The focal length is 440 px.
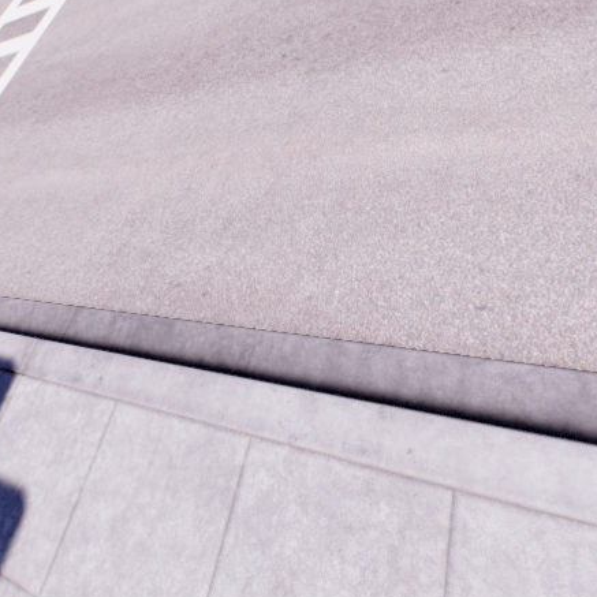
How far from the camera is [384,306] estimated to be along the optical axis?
314 cm

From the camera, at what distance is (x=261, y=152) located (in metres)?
4.33

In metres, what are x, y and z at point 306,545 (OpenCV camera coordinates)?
(0.05, 1.31, 2.55)

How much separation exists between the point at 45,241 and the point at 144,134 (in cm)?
176

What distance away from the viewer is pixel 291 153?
4.13 meters

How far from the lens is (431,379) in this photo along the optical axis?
275 cm

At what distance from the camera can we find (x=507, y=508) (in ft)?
7.21

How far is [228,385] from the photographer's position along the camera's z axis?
3119 millimetres

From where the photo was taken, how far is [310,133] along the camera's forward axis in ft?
13.5

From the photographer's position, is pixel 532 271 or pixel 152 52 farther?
pixel 152 52

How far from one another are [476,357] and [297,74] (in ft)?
11.7

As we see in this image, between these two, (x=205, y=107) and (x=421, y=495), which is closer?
(x=421, y=495)

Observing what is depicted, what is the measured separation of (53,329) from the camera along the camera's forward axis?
14.9ft

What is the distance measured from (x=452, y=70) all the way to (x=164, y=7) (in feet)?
17.8

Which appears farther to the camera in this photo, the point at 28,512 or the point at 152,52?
the point at 152,52

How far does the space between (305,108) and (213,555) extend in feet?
12.5

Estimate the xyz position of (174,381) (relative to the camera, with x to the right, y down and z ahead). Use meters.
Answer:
(-0.90, 0.58, 3.34)

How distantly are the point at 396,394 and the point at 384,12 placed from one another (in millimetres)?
3991

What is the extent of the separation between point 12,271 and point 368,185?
4466mm

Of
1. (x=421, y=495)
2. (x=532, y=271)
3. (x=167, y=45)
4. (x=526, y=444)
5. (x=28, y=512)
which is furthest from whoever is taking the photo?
(x=167, y=45)

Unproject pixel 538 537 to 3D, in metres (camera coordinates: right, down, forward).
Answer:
(1.11, 1.08, 2.11)

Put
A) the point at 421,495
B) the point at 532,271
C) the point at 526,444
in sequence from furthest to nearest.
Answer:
1. the point at 532,271
2. the point at 421,495
3. the point at 526,444

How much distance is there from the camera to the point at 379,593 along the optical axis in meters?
2.33
